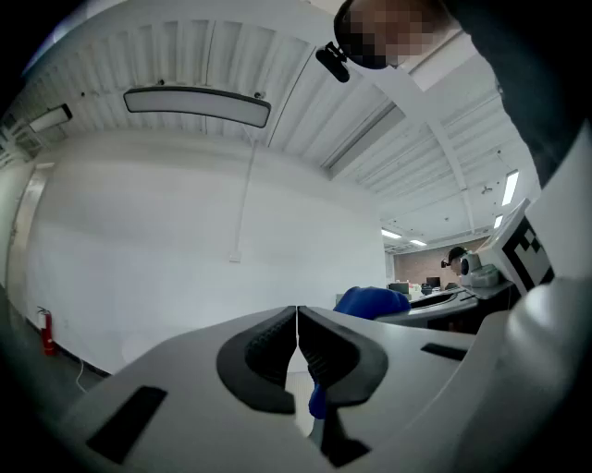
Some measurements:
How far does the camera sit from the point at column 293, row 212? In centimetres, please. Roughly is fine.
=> 134
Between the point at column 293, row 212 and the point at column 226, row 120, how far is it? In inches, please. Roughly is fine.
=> 46
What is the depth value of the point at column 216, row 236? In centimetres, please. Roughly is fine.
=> 101
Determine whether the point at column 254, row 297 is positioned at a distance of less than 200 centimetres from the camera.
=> yes
